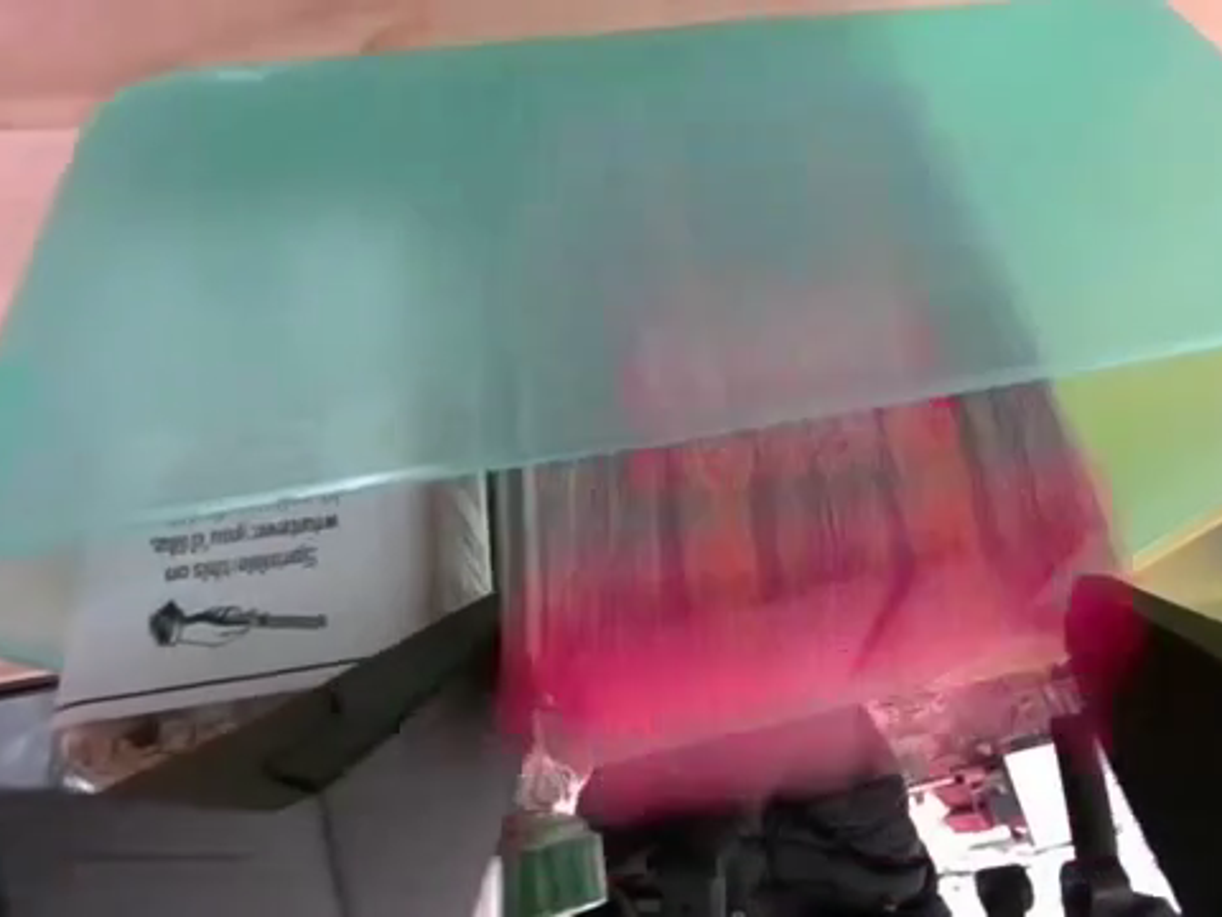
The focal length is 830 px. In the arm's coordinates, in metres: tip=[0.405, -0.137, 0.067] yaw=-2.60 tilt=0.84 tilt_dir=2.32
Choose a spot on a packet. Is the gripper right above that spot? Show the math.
Packet: at (777, 561)
Going straight down, the gripper lands at: (688, 177)
Error right in the picture: about -0.005 m (as if seen from straight overhead; perspective puts the point's pixel right of the landing spot)
Error up in the picture: about 0.022 m (as if seen from straight overhead; perspective puts the point's pixel below the landing spot)
Picture right, in the arm's axes = (cos(yaw), sin(yaw)) = (cos(-2.60), sin(-2.60)) = (-0.857, -0.516)
Picture up, in the arm's axes = (-sin(yaw), cos(yaw)) = (0.516, -0.857)
Move = error right * picture right + error up * picture up = -0.005 * (-0.857, -0.516) + 0.022 * (0.516, -0.857) = (0.016, -0.016) m
New position = tip + move = (0.405, -0.137) + (0.016, -0.016) = (0.421, -0.153) m
Length of the move = sqrt(0.016^2 + (-0.016)^2) = 0.023 m
Lined up (within 0.02 m)? 0.023 >= 0.02, so no
